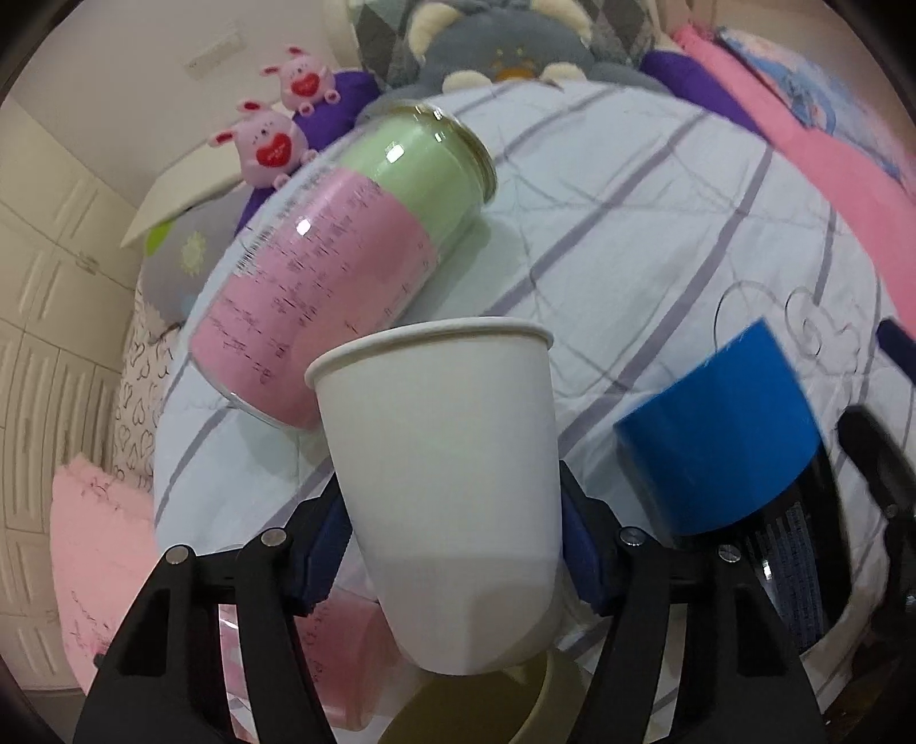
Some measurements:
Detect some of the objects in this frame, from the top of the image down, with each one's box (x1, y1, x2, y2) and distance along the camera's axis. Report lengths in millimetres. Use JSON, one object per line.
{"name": "pink pig figurine", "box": [208, 100, 317, 189], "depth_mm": 372}
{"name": "pink plastic bottle", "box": [190, 168, 437, 429], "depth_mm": 105}
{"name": "gray pillow", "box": [139, 187, 252, 340], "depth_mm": 691}

